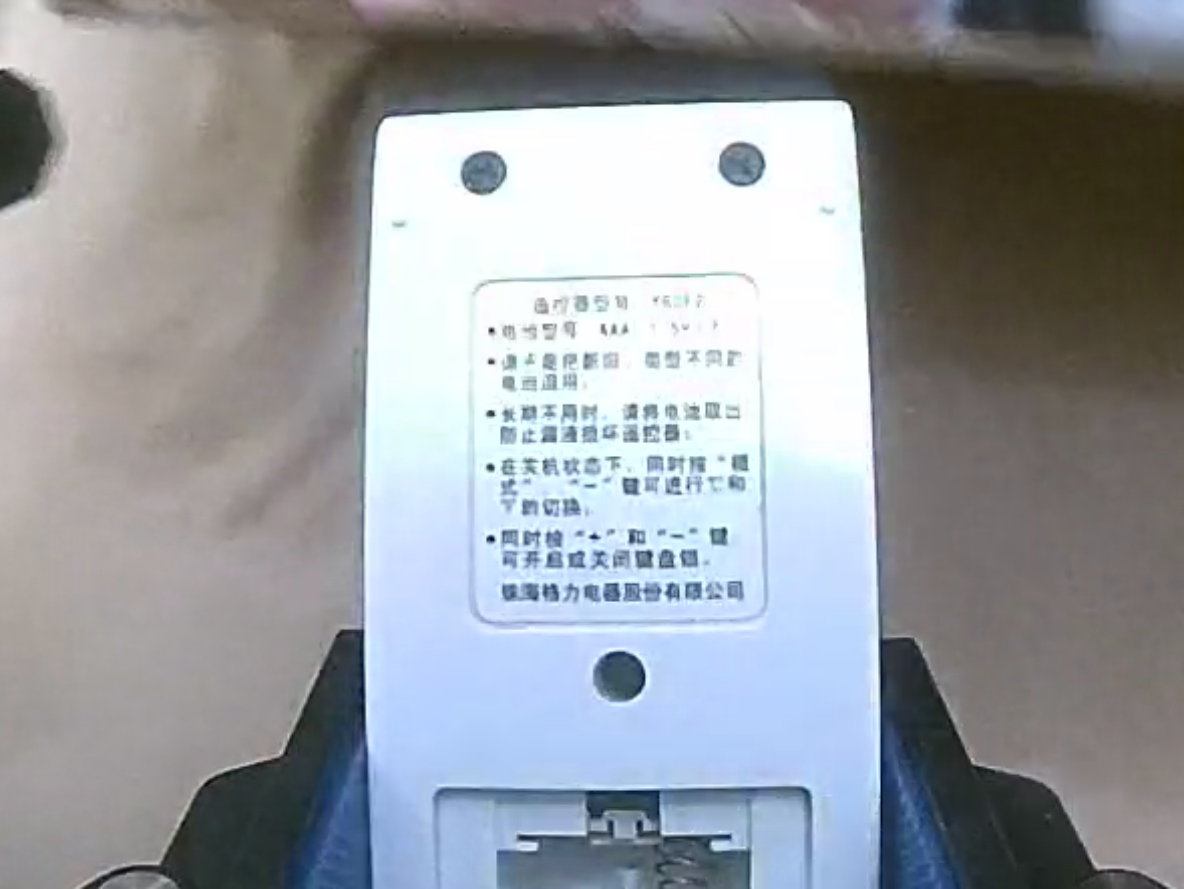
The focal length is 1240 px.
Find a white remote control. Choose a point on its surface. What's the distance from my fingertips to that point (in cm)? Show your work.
Where the fingertips would meet: at (644, 700), depth: about 12.9 cm
White remote control: at (614, 403), depth: about 10.5 cm
Forward = object depth - fingertip depth = 10.5 - 12.9 = -2.4 cm
Right of the fingertips: about -0.3 cm
Down from the fingertips: about -3.3 cm
Total distance = sqrt(forward^2 + right^2 + down^2) = sqrt((-2.4)^2 + (-0.3)^2 + (-3.3)^2) = 4.1 cm
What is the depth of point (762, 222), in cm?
10.7
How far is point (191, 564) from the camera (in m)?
0.279
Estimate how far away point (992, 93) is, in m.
0.216
